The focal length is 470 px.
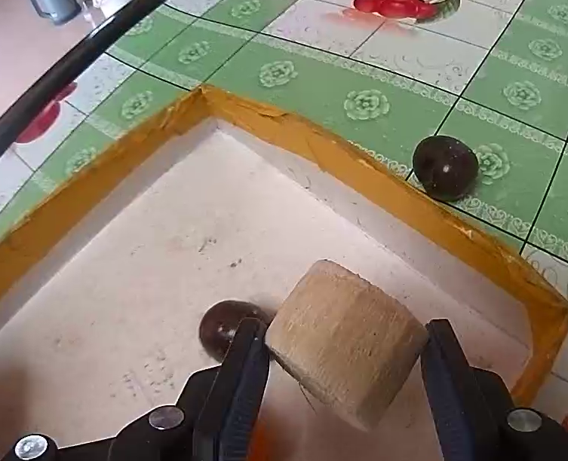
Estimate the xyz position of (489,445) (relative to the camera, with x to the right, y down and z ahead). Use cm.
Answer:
(3.5, 3.8, 6.9)

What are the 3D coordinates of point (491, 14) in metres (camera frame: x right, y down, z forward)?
(0.127, -0.136, 0.246)

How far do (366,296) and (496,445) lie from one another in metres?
0.046

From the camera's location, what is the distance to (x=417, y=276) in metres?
0.169

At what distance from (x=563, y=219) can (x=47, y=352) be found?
23.3 cm

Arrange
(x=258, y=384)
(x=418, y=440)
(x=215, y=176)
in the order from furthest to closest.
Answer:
(x=215, y=176)
(x=418, y=440)
(x=258, y=384)

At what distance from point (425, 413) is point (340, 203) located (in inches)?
3.42

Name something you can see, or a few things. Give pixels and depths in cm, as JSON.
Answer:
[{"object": "dark plum", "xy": [222, 323], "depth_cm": 15.5}]

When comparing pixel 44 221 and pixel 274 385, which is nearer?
pixel 274 385

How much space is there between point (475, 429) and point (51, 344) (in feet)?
0.600

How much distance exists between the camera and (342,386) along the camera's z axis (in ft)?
0.323

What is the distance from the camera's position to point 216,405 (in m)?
0.085

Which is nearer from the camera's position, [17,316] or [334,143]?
[334,143]

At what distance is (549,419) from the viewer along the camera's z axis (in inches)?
2.73

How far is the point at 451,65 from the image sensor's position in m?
0.227

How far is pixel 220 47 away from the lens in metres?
0.276

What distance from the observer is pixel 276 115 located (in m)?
0.176

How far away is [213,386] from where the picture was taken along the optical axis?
0.091 meters
